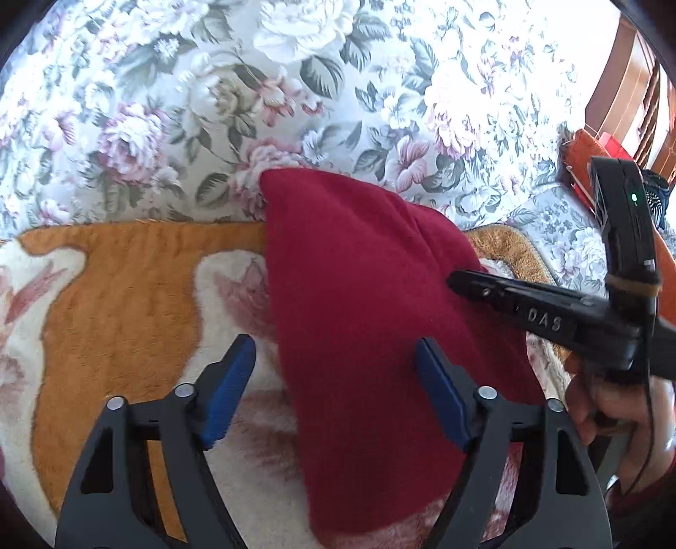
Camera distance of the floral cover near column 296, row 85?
around 7.9 inches
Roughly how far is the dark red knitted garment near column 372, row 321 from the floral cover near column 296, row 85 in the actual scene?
around 8.9 inches
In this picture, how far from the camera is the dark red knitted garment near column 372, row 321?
around 5.0 inches
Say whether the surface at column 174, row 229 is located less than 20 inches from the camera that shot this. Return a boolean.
true
